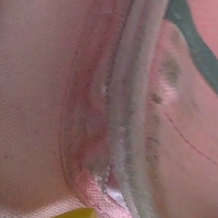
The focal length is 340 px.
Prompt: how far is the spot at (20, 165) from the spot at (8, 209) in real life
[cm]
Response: 1.1 cm

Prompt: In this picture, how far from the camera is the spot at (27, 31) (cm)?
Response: 9.1 cm

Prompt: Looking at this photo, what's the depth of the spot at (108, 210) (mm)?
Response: 108 mm

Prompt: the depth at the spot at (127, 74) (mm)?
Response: 79 mm

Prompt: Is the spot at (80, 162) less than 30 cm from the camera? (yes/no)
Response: Yes

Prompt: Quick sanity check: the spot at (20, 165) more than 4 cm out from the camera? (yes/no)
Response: Yes

